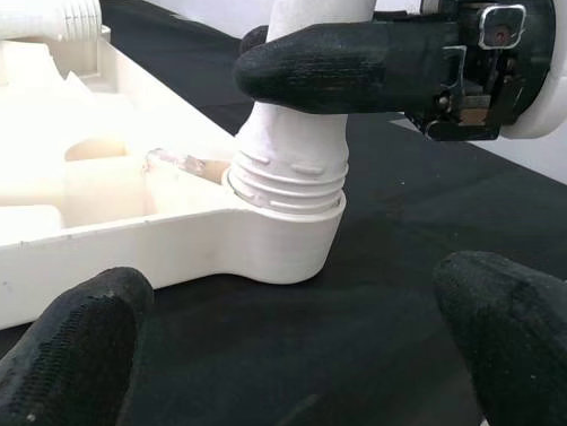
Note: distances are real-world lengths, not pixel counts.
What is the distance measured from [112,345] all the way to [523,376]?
2.56 inches

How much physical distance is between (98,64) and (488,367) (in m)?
0.39

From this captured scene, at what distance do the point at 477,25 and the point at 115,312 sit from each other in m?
0.13

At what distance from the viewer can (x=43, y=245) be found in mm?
145

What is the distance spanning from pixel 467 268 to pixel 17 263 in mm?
132

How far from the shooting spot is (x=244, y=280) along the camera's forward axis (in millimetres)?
207

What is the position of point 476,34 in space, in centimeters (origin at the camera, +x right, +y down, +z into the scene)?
(5.8, -5.3, 14.2)

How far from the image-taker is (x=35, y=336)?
0.221ft

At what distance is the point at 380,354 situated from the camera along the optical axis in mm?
186

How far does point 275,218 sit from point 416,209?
0.15 meters

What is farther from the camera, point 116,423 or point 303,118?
point 303,118

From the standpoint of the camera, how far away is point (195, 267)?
0.19 m

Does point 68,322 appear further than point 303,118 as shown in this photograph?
No

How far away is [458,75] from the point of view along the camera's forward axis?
14.6 cm

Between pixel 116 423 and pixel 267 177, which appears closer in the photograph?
pixel 116 423

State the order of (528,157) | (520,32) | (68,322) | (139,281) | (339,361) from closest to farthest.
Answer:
(68,322) → (139,281) → (520,32) → (339,361) → (528,157)

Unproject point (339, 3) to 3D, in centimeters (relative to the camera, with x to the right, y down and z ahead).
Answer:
(1.8, -6.9, 15.5)

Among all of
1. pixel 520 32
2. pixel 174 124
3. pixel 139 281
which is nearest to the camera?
pixel 139 281

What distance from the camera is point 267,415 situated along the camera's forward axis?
0.500ft

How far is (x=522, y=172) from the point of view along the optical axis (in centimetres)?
39.5

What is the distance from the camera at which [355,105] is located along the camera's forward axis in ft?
0.49

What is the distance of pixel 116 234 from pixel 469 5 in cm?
13.5

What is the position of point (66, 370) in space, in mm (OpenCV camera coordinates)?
(-31, 22, 63)
